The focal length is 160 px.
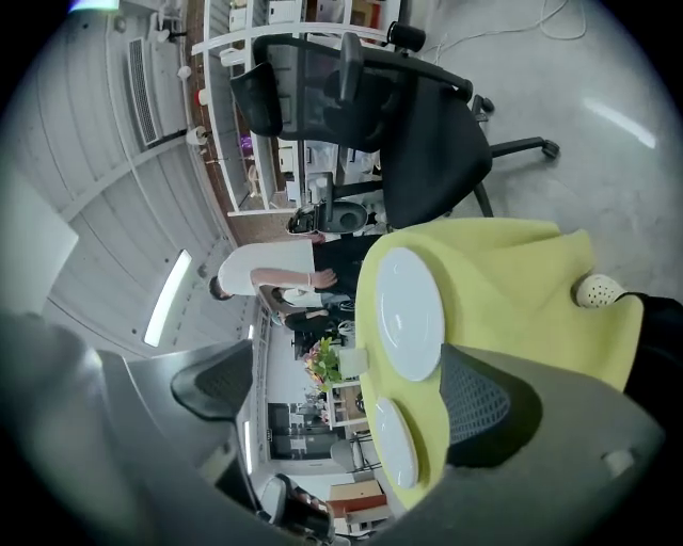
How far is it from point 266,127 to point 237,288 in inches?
31.99

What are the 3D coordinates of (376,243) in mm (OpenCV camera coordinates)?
(59, -42, 273)

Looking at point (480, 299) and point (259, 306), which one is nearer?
point (480, 299)

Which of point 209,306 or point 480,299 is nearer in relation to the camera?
point 480,299

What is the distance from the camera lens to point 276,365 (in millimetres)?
4378

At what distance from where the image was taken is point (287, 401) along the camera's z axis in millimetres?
3822

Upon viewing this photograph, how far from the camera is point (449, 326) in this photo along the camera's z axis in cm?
11.1

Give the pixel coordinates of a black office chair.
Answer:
[427, 128]

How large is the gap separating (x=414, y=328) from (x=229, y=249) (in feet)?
12.234

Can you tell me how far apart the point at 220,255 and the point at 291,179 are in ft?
6.624

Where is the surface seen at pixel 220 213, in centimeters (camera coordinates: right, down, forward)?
(-210.8, -93.5, 232.4)

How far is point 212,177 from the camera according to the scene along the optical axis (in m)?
1.899

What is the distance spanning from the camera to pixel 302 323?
2.286 metres

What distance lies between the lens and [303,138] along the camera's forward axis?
62.5cm

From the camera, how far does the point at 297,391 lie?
4.025 meters

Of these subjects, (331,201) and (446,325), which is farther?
(331,201)

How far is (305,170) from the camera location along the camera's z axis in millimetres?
1466

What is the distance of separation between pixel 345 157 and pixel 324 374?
174.7cm
